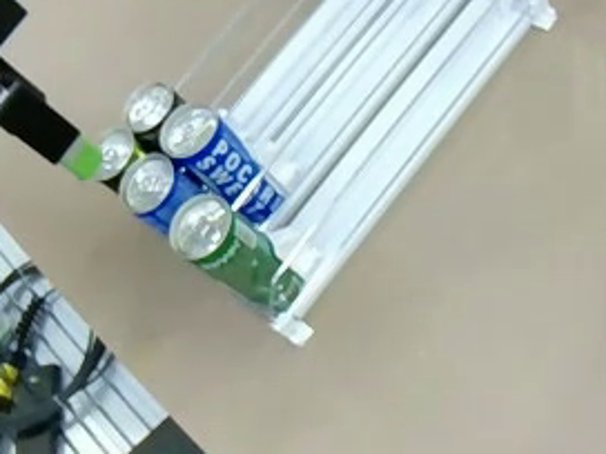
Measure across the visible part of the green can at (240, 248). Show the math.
Real span ≈ 4.9 cm
Endpoints: (219, 281), (255, 227)
Apparent span = √((255 − 219)² + (281 − 227)²) = 65 px
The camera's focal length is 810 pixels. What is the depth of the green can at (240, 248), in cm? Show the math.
Depth = focal length × real span / apparent span = 810 × 4.9 / 65 = 61.1 cm
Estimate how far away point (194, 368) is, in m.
0.713
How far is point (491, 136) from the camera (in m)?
0.697
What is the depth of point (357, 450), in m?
0.629
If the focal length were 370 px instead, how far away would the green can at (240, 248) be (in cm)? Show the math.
Depth = focal length × real span / apparent span = 370 × 4.9 / 65 = 27.9 cm
